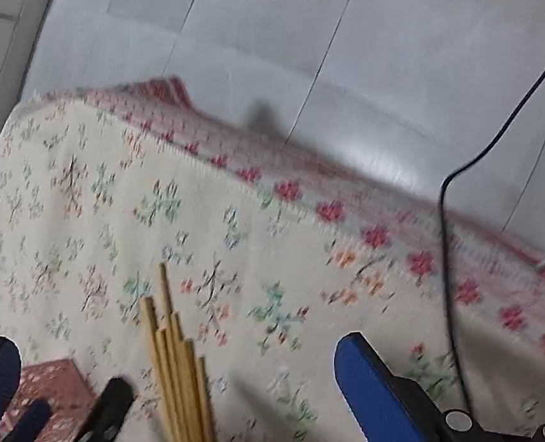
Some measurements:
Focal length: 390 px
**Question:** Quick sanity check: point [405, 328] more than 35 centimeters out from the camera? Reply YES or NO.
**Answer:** NO

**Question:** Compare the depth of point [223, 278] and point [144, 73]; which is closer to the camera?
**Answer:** It's point [223, 278].

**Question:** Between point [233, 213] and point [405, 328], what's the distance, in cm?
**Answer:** ~12.2 centimeters

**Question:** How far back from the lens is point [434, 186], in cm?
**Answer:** Roughly 42.9 centimeters from the viewpoint.

